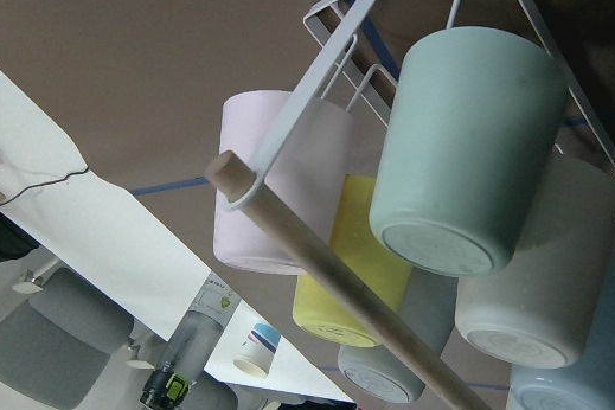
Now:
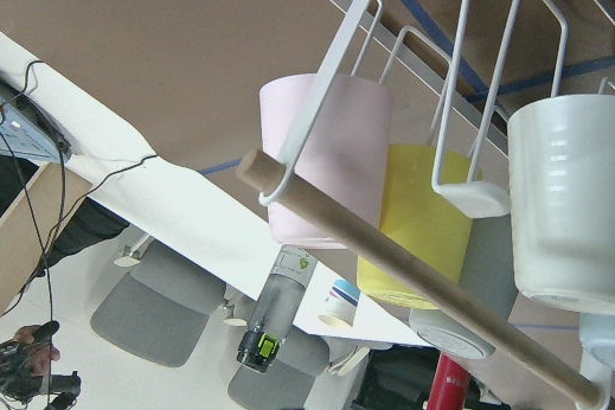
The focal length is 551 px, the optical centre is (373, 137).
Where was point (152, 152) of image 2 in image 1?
[80, 167]
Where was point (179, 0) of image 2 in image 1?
[149, 11]
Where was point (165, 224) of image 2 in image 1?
[79, 248]
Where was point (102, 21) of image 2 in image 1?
[62, 21]
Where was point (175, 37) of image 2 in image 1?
[138, 47]
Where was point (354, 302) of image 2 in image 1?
[273, 349]
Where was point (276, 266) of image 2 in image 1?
[195, 302]
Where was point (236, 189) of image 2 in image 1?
[168, 215]
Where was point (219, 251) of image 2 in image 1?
[135, 283]
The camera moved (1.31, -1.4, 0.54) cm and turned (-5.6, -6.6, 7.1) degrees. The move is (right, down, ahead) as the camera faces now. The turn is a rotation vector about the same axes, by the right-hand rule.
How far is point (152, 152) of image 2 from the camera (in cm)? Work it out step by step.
Match in image 1: (80, 167)
Lens distortion: small
Corrected for the turn = (80, 167) rotated by (5.6, 6.6, -7.1) degrees = (160, 143)
Shift in y = 143 - 152 = -9 px, too small to triangulate
Depth by eye: about 92.5 cm
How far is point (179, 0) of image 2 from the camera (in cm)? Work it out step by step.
Match in image 1: (149, 11)
Lens distortion: small
Corrected for the turn = (149, 11) rotated by (5.6, 6.6, -7.1) degrees = (199, -16)
Shift in x = 199 - 179 = 20 px
Pixels from centre = 199 - 373 = -174 px
Depth = (focal length * move right - pixels from centre * move ahead) / shift = (551 * 1.31 - (-174) * 0.54) / 20 = (721.81 - (-93.96)) / 20 = 815.77 / 20 = 40.8 cm
